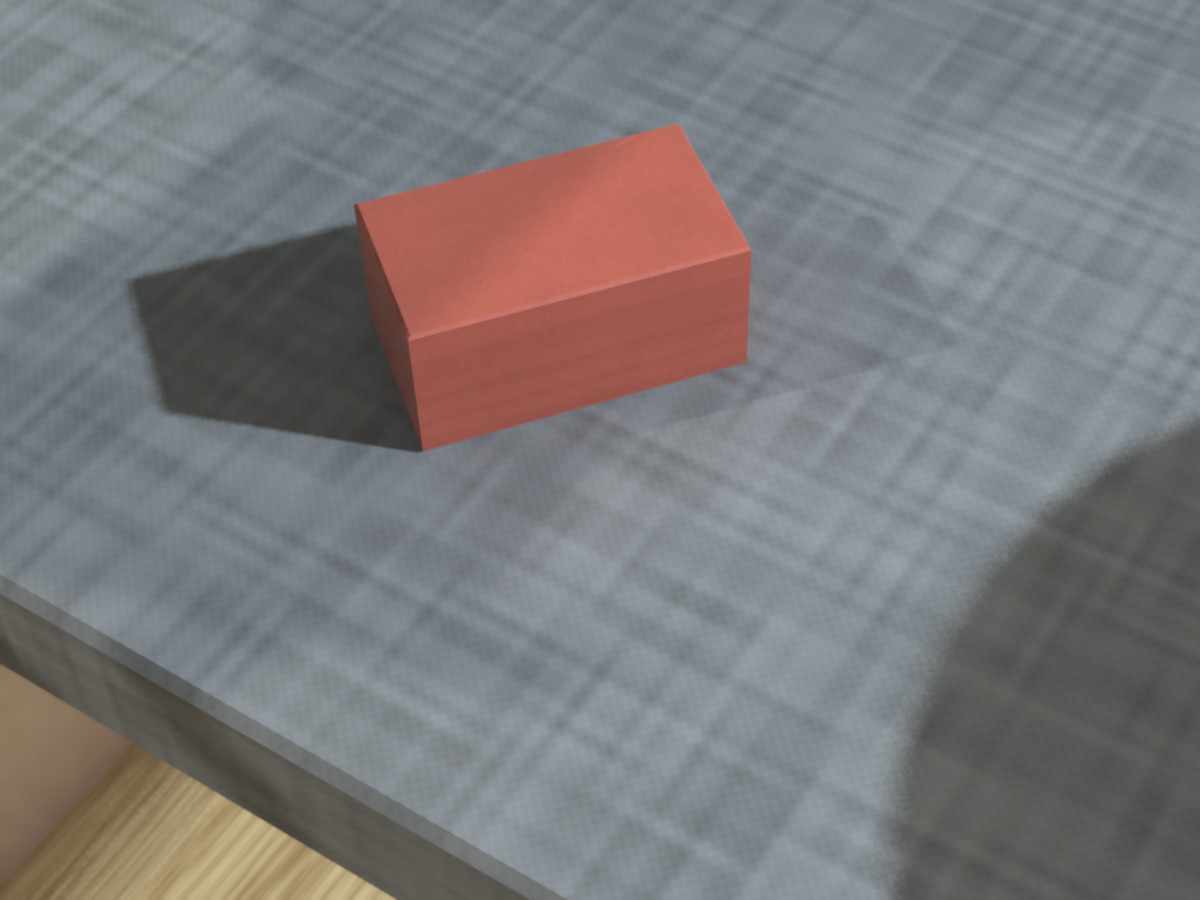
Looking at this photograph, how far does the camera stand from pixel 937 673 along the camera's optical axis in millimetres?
313

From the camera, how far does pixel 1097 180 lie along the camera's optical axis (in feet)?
1.258

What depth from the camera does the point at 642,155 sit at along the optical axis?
1.147 feet

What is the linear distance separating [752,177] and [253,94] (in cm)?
9.9

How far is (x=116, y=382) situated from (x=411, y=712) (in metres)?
0.087

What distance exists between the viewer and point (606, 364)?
1.126ft

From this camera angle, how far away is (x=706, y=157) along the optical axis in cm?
39.0

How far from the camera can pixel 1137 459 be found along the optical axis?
0.340 m

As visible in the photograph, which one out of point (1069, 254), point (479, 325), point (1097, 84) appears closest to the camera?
point (479, 325)

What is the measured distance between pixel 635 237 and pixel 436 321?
0.119 feet

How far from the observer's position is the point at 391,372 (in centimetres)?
35.6

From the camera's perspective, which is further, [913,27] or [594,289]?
[913,27]

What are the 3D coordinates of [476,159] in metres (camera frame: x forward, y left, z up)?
(0.391, 0.023, 0.055)

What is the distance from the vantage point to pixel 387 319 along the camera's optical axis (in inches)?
13.47

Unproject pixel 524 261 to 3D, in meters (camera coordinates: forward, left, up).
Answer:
(0.334, 0.012, 0.030)

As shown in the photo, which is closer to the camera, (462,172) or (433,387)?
(433,387)

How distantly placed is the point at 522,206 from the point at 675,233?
0.026 m
